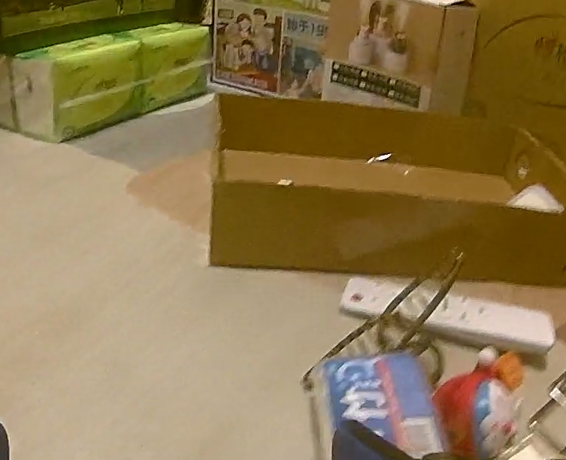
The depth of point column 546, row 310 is 0.399 m.
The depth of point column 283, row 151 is 0.573 m.
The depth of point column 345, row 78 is 0.609 m.
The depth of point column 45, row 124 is 0.550 m.
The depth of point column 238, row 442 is 0.259 m.
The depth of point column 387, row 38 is 0.563 m.
